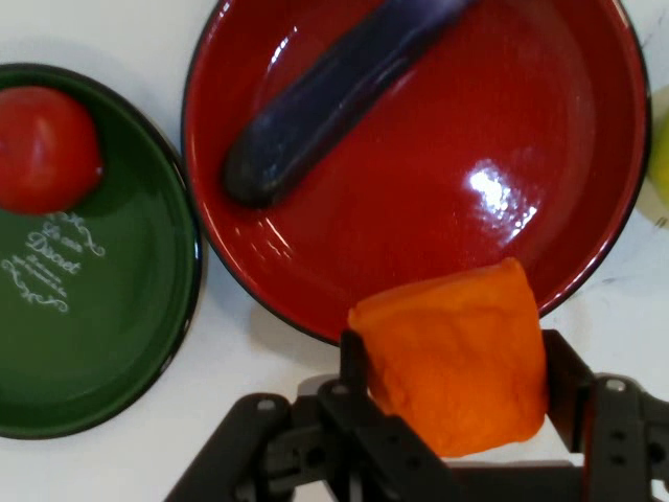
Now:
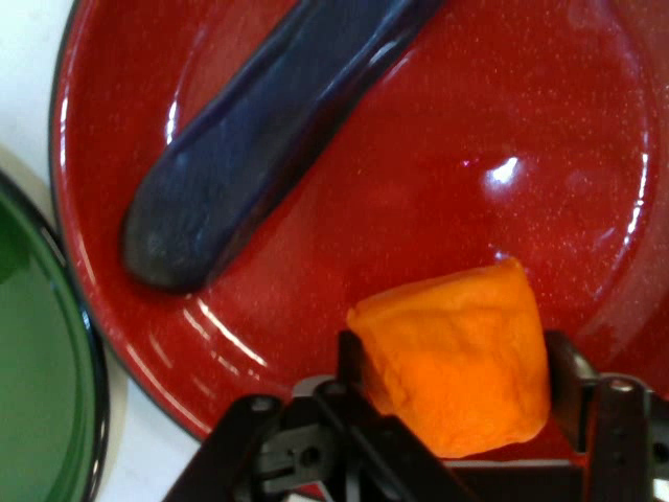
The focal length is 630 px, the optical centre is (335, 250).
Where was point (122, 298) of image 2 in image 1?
[217, 209]
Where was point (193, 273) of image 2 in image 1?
[267, 193]
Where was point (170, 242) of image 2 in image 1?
[255, 170]
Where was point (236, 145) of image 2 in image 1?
[303, 113]
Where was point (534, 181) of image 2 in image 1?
[491, 155]
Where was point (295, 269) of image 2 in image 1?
[329, 204]
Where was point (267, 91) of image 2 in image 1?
[324, 81]
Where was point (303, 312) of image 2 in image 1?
[332, 234]
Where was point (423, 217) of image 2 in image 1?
[417, 174]
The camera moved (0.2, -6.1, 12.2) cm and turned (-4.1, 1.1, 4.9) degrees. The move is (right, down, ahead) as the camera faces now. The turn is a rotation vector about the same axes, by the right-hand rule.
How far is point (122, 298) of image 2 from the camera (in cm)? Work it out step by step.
Match in image 1: (217, 209)
Lens distortion: small
With the camera's turn undone = (217, 209) rotated by (4.1, -1.1, -4.9) degrees = (199, 174)
Shift in y = 174 - 298 = -124 px
Pixels from centre = 174 - 250 = -76 px
Depth = (focal length * move down - pixels from centre * move ahead) / shift = (630 * (-6.1) - (-76) * 12.2) / (-124) = (-3843 - (-927.2)) / (-124) = -2915.8 / (-124) = 23.5 cm
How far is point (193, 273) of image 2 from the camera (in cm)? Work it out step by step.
Match in image 1: (267, 193)
Lens distortion: small
With the camera's turn undone = (267, 193) rotated by (4.1, -1.1, -4.9) degrees = (247, 154)
Shift in y = 154 - 273 = -119 px
Pixels from centre = 154 - 250 = -96 px
Depth = (focal length * move down - pixels from centre * move ahead) / shift = (630 * (-6.1) - (-96) * 12.2) / (-119) = (-3843 - (-1171.2)) / (-119) = -2671.8 / (-119) = 22.5 cm
